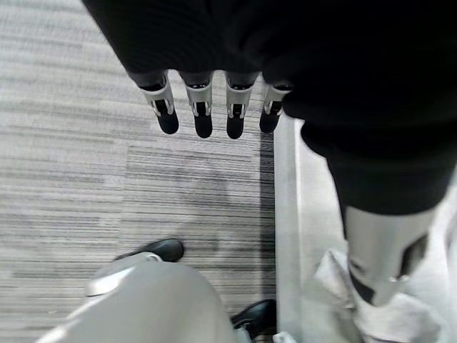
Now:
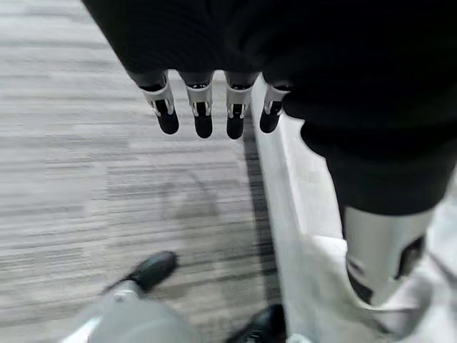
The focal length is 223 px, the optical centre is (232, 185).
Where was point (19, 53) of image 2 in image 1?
[55, 19]
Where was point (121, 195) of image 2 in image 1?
[138, 174]
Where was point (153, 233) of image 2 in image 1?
[164, 214]
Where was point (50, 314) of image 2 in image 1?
[65, 272]
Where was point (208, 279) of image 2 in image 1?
[208, 264]
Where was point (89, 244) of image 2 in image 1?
[105, 215]
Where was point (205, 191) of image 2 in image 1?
[217, 182]
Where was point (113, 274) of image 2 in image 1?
[124, 246]
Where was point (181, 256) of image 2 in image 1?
[188, 240]
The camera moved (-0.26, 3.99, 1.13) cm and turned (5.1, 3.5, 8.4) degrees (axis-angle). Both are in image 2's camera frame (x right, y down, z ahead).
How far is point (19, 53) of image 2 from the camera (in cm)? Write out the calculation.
Match in image 1: (55, 19)
Lens distortion: small
With the camera's turn undone = (55, 19) rotated by (-5.1, -3.5, -8.4) degrees = (21, 68)
Disparity in y = 68 - 53 = 15 px
Pixels from centre = 68 - 185 = -117 px
Depth = (focal length * move down - pixels from centre * move ahead) / disparity = (223 * 3.99 - (-117) * 1.13) / 15 = (889.77 - (-132.21)) / 15 = 1021.98 / 15 = 68.1 cm
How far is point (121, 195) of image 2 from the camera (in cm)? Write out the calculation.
Match in image 1: (138, 174)
Lens distortion: small
With the camera's turn undone = (138, 174) rotated by (-5.1, -3.5, -8.4) degrees = (122, 209)
Disparity in y = 209 - 195 = 14 px
Pixels from centre = 209 - 185 = 24 px
Depth = (focal length * move down - pixels from centre * move ahead) / disparity = (223 * 3.99 - 24 * 1.13) / 14 = (889.77 - 27.12) / 14 = 862.65 / 14 = 61.6 cm
